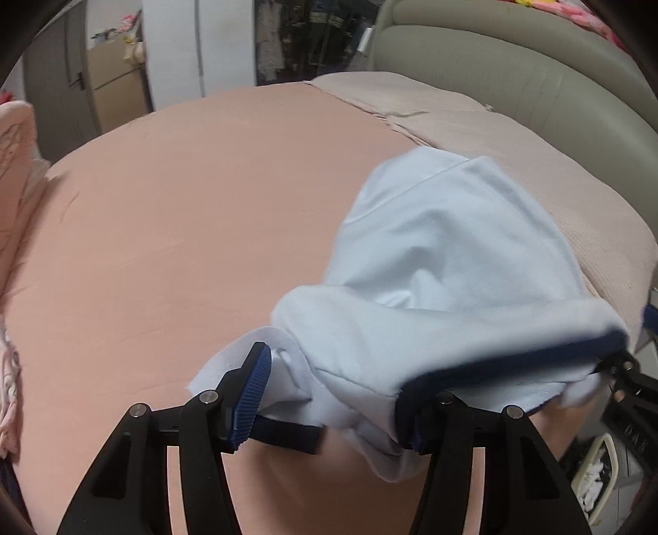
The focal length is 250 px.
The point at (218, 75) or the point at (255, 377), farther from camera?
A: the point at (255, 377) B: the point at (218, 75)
B
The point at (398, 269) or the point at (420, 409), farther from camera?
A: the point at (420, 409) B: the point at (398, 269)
B
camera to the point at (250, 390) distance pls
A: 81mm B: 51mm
A
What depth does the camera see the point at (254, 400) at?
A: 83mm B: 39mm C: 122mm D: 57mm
A
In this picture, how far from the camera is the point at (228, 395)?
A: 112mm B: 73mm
B
